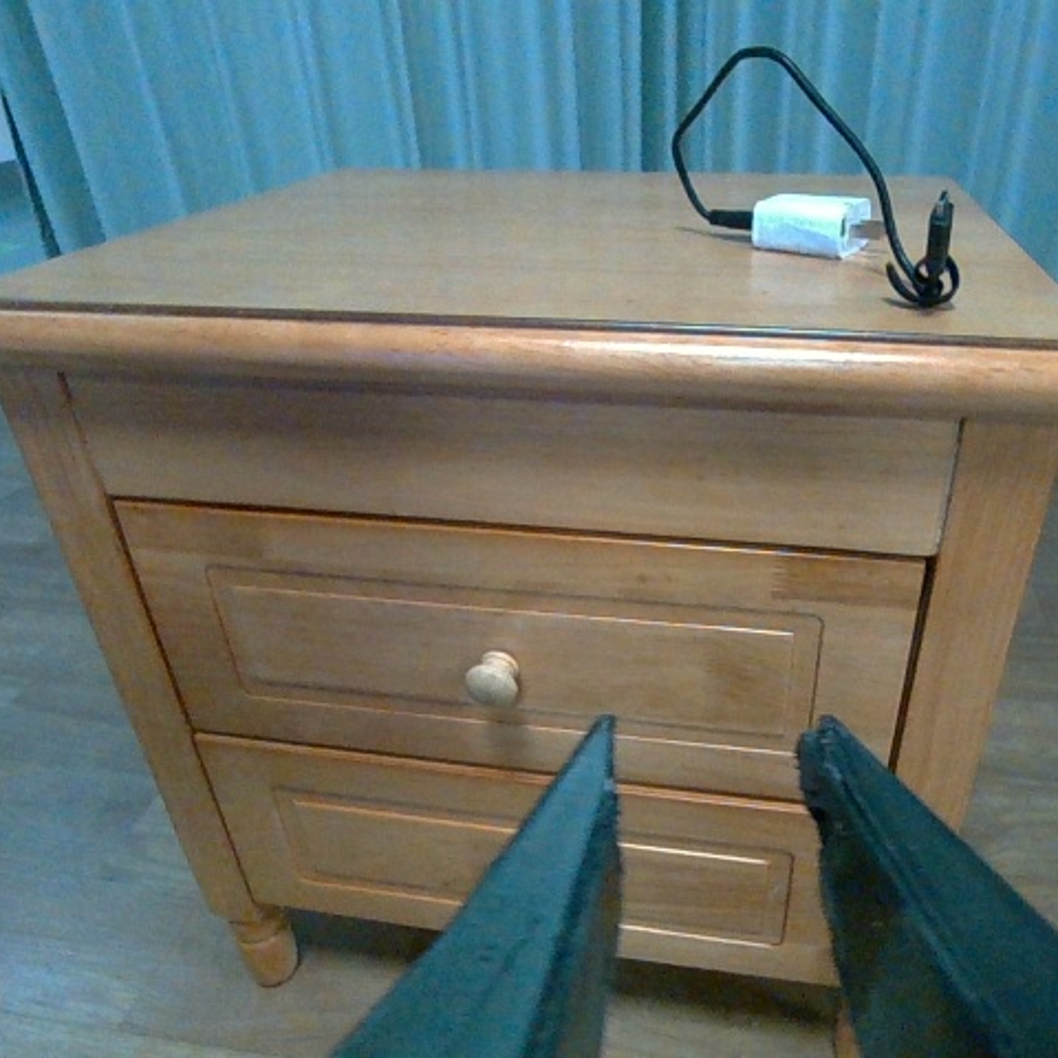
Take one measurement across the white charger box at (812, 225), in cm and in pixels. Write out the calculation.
True size ≈ 4.9 cm
Edges: (753, 223), (858, 228)
Size in the image = √((858 - 753)² + (228 - 223)²) = 105 px
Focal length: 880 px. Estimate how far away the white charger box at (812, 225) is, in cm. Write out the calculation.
Depth = focal length · true size / size in the image = 880 · 4.9 / 105 = 41.1 cm
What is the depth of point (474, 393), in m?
0.342
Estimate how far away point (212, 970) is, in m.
0.626
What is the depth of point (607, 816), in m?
0.084
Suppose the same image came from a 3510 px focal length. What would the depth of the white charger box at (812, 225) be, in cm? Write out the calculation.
Depth = focal length · true size / size in the image = 3510 · 4.9 / 105 = 163.8 cm
